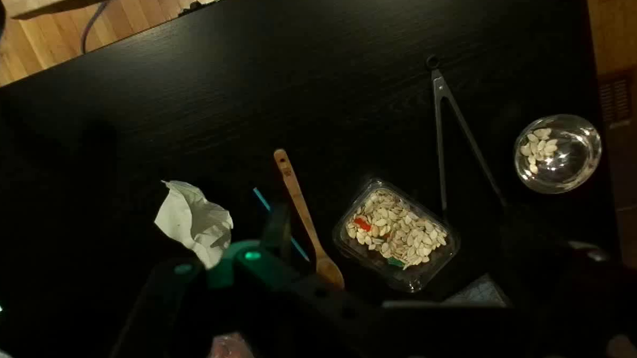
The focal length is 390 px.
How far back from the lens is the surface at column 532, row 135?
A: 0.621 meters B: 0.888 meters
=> A
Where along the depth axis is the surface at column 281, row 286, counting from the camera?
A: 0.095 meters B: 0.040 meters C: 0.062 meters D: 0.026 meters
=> A
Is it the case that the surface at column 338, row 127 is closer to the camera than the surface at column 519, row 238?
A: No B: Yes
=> A
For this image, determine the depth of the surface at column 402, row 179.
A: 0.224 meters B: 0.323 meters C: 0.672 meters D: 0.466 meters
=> C
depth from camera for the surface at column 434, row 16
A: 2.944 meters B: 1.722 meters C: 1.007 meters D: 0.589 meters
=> D
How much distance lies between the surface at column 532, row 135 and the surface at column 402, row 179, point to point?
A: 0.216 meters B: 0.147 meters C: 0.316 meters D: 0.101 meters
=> A
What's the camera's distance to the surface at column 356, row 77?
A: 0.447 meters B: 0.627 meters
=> B
